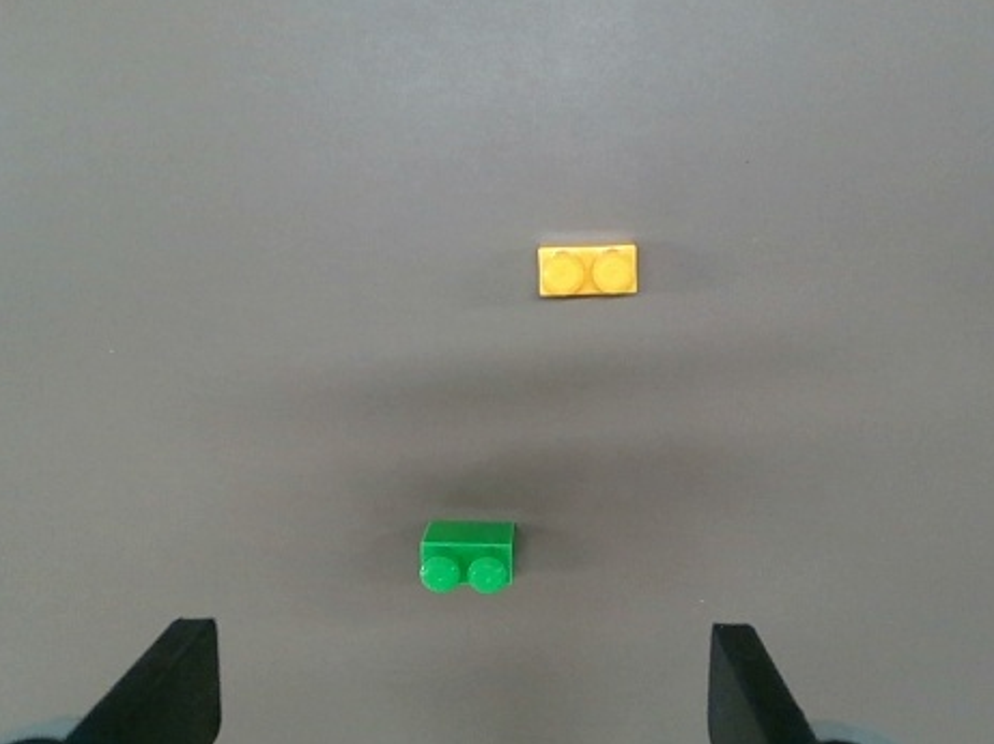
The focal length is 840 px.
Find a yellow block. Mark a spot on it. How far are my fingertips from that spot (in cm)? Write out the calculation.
Where the fingertips would meet: pixel (468, 642), depth ≈ 16.4 cm
Yellow block: pixel (569, 269), depth ≈ 52.5 cm
Forward = object depth - fingertip depth = 52.5 - 16.4 = 36.1 cm
Right of the fingertips ≈ 4.1 cm
Down from the fingertips ≈ -9.9 cm
Distance = √(forward² + right² + down²) = √(36.1² + 4.1² + (-9.9)²) = 37.7 cm
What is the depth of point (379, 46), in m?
0.545
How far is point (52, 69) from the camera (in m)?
0.552
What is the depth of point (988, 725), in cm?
62.6
